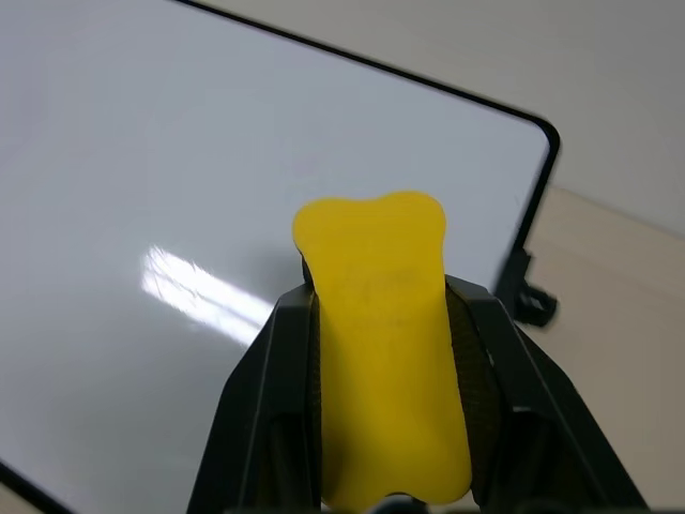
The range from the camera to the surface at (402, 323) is 88mm.
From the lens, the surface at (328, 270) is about 95mm away.
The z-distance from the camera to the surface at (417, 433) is 80mm.
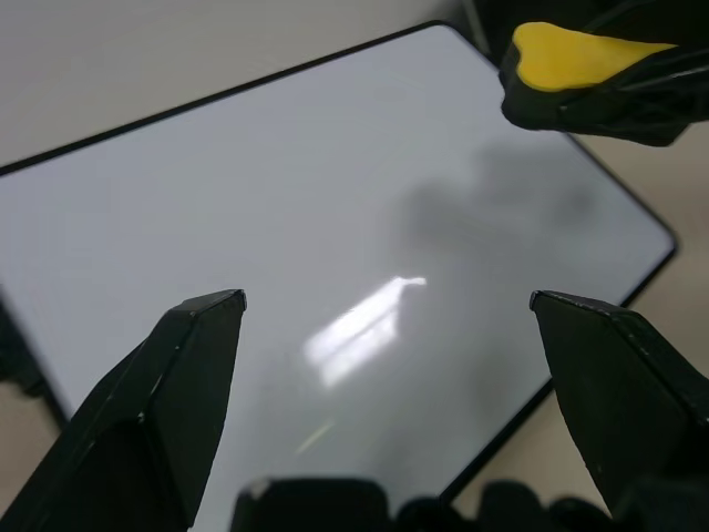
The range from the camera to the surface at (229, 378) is 92mm.
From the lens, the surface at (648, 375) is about 66mm away.
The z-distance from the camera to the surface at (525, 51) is 149mm.
